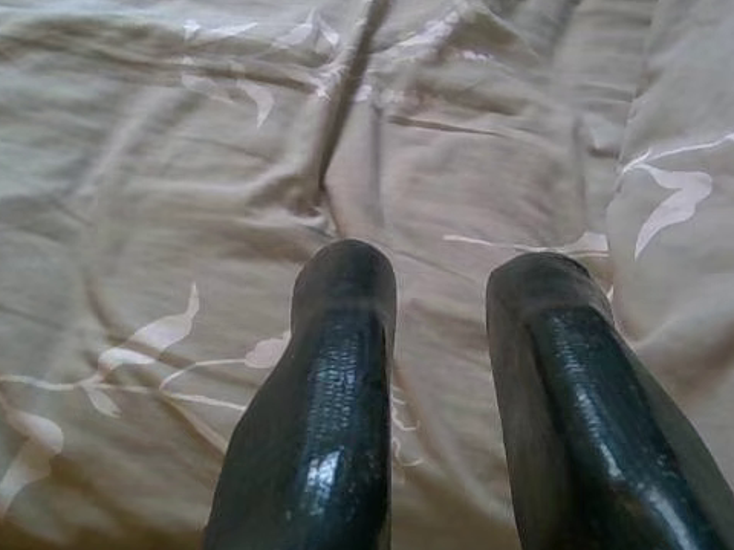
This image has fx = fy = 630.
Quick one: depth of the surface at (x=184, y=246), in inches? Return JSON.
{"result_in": 13.6}
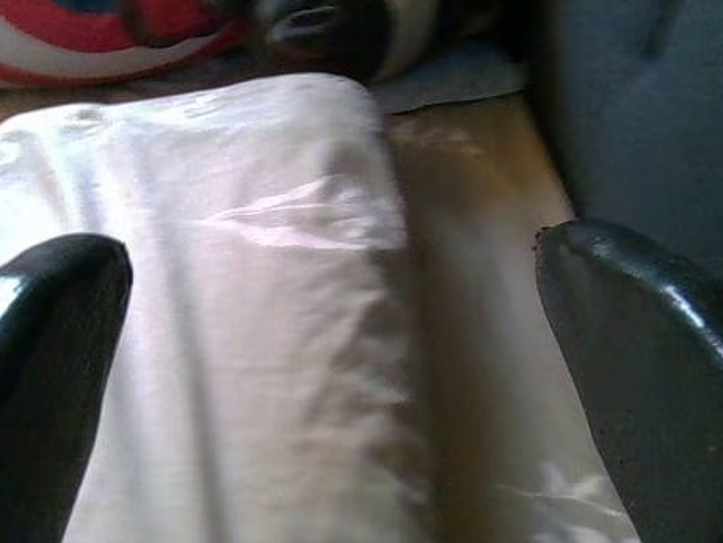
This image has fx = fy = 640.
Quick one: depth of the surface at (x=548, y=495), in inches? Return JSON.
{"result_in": 15.8}
